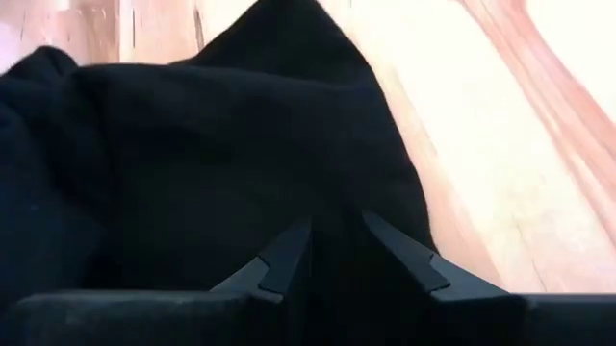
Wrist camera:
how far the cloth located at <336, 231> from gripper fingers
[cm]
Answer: 0.2 cm
